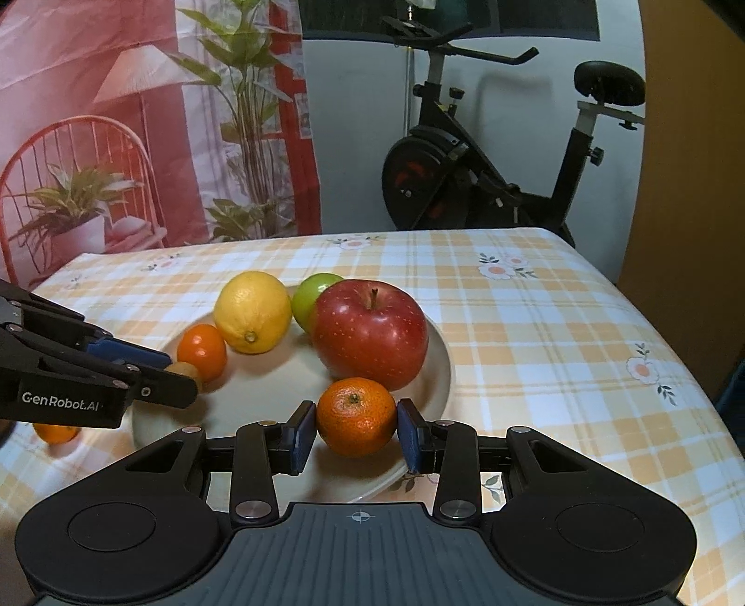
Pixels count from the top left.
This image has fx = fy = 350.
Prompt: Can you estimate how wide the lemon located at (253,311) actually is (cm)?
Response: That'd be about 5.4 cm.

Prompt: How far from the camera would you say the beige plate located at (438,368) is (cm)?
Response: Estimated at 19.1 cm.

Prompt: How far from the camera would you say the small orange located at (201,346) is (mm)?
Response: It's 213 mm away.

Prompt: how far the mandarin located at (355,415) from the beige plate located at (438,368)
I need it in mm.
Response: Looks like 78 mm.

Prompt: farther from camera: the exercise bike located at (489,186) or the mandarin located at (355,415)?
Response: The exercise bike is more distant.

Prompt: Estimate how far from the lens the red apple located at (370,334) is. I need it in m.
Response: It's about 0.170 m away.

